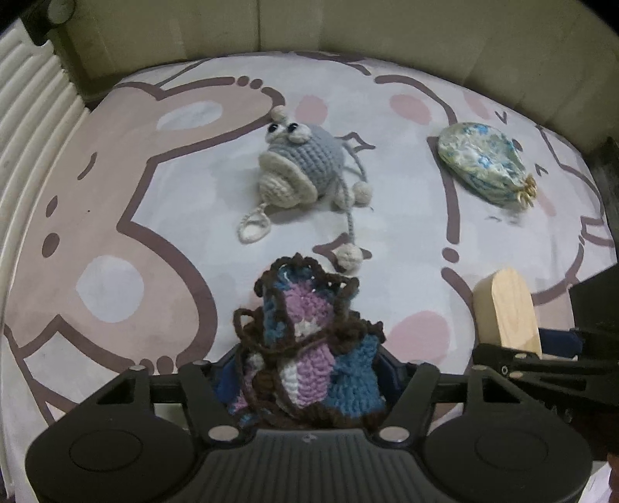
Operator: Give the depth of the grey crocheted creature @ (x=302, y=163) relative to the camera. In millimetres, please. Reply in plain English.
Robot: Close to 159 mm.
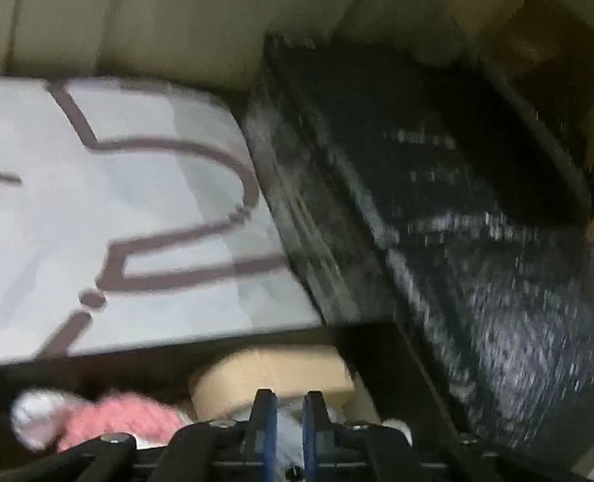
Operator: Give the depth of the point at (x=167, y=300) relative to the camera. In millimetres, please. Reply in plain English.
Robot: Close to 270 mm.
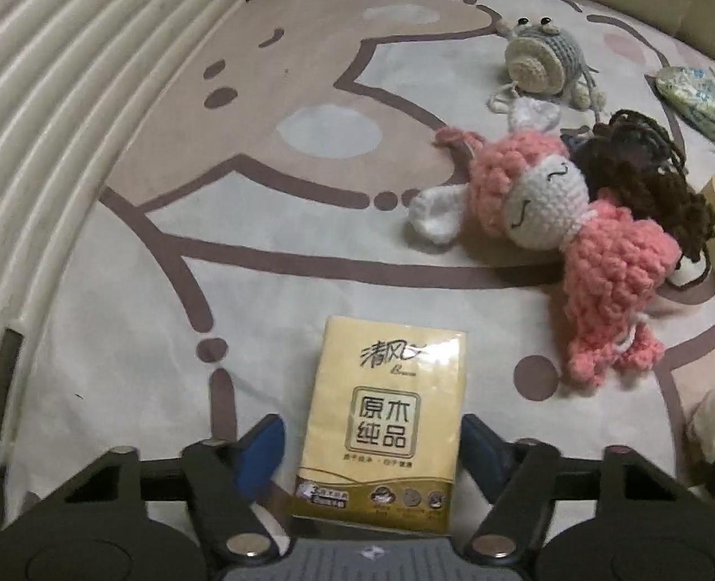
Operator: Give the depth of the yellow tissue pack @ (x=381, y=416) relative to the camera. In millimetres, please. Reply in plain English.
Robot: Close to 141 mm.
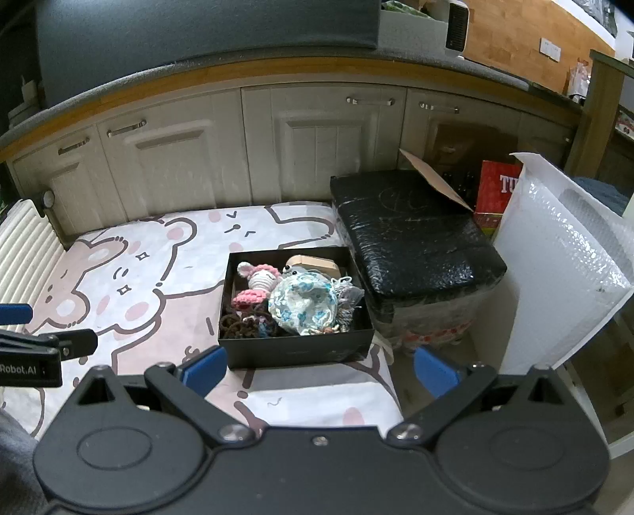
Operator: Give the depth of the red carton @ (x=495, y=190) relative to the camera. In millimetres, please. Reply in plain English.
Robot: Close to 515 mm.
